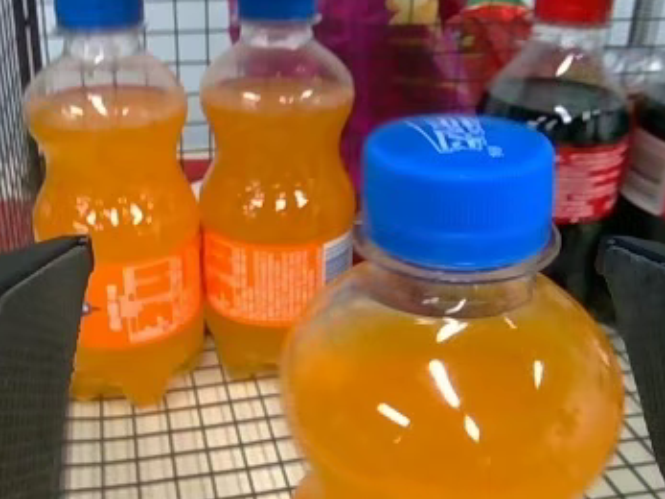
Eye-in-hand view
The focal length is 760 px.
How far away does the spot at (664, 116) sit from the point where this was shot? 12.1in
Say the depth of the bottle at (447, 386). 4.6in
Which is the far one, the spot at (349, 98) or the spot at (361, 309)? the spot at (349, 98)
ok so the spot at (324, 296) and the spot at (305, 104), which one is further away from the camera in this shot the spot at (305, 104)
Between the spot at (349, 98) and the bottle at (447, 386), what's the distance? 7.2in
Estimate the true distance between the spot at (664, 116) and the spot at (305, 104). 5.8in
